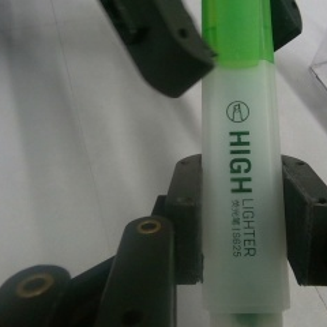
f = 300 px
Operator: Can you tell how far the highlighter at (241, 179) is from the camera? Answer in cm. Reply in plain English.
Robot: The camera sees the highlighter at (241, 179) at a depth of 7.4 centimeters.
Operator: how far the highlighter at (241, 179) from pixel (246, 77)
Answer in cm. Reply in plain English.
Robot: The Euclidean distance from the highlighter at (241, 179) to pixel (246, 77) measures 2.7 centimeters.
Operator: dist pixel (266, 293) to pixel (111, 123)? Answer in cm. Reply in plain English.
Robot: The actual distance between pixel (266, 293) and pixel (111, 123) is close to 15.5 centimeters.
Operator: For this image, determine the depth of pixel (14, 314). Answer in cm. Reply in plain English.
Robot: Pixel (14, 314) lies at roughly 5.5 centimeters from the camera.
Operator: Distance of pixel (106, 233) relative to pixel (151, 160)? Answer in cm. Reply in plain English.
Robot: Measured point to point, pixel (151, 160) and pixel (106, 233) are 5.0 centimeters apart.
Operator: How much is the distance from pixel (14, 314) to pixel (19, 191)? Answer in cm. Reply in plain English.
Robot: The distance from pixel (14, 314) to pixel (19, 191) is 13.5 centimeters.
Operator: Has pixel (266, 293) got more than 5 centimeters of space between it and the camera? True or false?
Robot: true
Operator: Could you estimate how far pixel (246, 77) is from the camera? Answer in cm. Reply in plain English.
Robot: Pixel (246, 77) has a depth from the camera of 7.6 centimeters.
